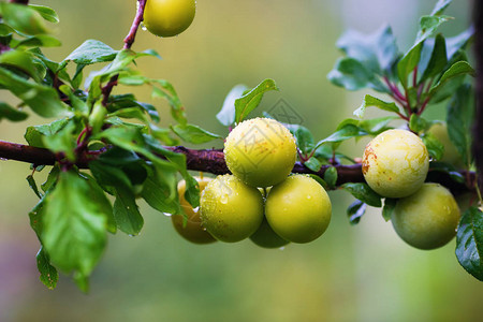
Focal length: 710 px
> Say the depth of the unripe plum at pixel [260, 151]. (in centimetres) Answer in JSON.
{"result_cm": 30.2}
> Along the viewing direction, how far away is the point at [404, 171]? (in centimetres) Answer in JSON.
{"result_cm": 32.4}
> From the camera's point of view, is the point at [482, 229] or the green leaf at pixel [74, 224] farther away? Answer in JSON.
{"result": "point at [482, 229]"}
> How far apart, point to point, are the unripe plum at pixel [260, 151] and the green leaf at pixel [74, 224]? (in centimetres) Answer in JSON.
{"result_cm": 8.8}
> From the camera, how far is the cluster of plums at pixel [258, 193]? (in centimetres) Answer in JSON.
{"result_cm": 32.3}
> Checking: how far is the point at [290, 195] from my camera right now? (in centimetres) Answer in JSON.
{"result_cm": 31.1}
